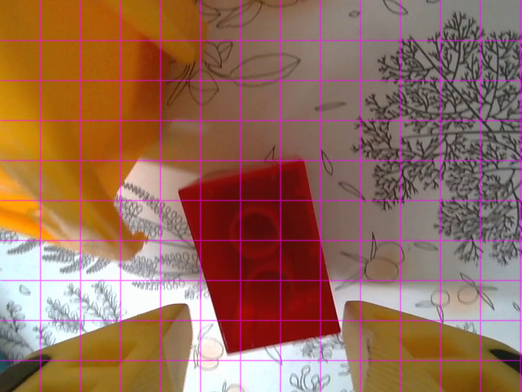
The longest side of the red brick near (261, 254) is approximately 47 millimetres.
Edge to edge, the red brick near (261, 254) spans 32 millimetres.
